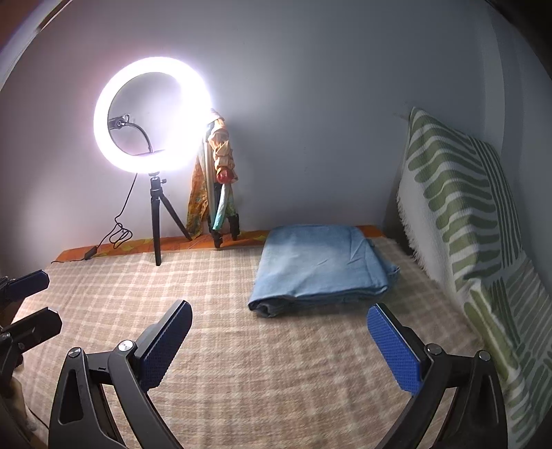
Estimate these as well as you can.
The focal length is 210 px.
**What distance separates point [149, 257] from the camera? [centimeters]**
Estimated at 49 centimeters.

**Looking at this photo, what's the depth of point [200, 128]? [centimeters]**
Close to 41 centimeters.

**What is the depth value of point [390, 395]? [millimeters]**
Close to 205 millimeters.

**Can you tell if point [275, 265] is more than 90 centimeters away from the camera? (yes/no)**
no

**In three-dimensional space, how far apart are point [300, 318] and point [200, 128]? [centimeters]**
About 44 centimeters.

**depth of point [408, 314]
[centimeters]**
Looks like 34 centimeters.

